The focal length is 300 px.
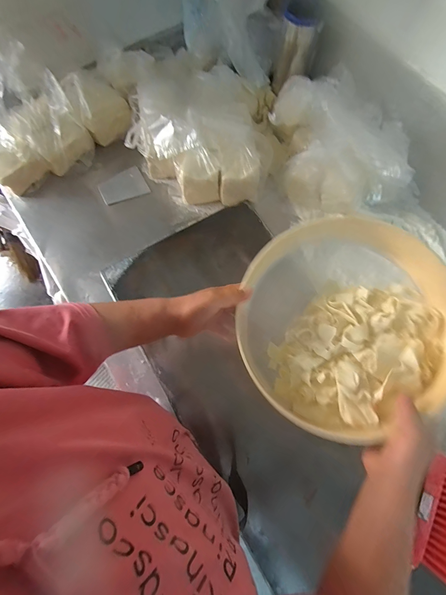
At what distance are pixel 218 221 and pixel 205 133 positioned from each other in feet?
0.577

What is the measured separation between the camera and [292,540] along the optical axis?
0.479 metres

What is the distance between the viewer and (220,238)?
646 millimetres

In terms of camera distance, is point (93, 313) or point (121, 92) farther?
point (121, 92)

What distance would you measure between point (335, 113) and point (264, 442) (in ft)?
2.120

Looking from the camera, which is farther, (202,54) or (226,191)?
(202,54)

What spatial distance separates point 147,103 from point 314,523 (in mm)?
857

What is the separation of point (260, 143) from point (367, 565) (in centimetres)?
72.2

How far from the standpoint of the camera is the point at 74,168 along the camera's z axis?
700 millimetres

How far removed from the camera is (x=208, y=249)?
2.088 feet

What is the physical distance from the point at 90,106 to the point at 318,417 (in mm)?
770

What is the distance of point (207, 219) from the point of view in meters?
0.662

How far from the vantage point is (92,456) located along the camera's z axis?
22.8 cm

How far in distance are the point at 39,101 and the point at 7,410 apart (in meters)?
0.730

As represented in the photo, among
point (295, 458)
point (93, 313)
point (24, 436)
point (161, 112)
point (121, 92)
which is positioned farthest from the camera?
point (121, 92)

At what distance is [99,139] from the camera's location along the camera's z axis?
703 millimetres

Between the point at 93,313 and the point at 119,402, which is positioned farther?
the point at 93,313

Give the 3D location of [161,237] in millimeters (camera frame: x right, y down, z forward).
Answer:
(-135, -131, 649)

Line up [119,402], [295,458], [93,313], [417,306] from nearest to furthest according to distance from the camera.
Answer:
[119,402], [93,313], [417,306], [295,458]

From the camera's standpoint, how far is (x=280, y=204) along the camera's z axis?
69.0 centimetres

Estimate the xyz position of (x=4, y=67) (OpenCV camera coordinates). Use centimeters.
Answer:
(-45.0, -47.3, 61.3)

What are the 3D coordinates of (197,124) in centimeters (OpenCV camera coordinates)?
(-5.2, -35.7, 61.5)

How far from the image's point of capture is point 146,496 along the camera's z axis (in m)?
0.243
